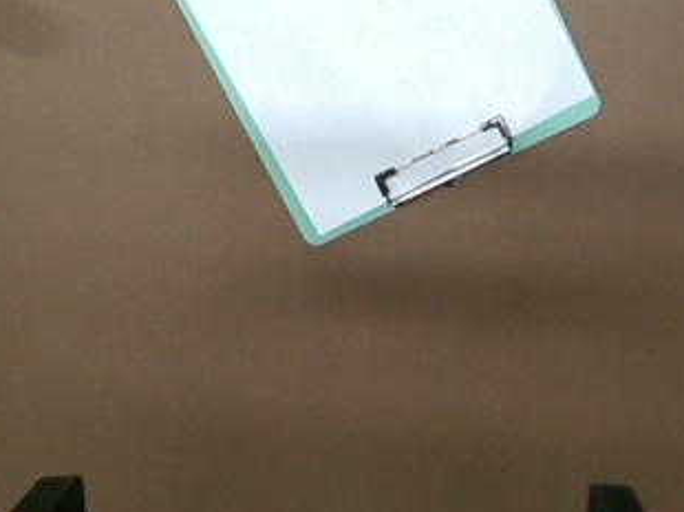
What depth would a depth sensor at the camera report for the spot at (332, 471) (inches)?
25.8

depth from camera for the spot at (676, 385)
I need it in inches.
23.6

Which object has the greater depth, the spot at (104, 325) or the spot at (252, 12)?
spot at (104, 325)

